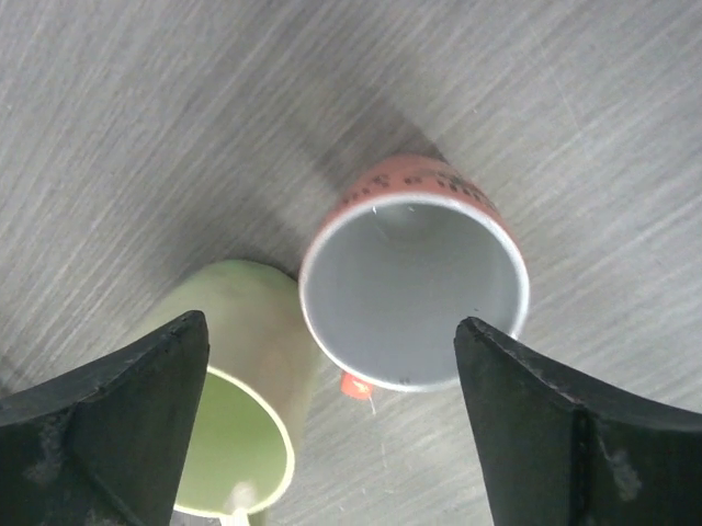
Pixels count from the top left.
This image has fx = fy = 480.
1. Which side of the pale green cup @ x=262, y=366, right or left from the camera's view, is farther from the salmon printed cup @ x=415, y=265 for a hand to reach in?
Left
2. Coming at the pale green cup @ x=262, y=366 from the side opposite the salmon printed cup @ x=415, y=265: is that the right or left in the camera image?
Left
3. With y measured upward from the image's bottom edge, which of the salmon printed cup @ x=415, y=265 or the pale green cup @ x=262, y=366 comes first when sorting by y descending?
The salmon printed cup
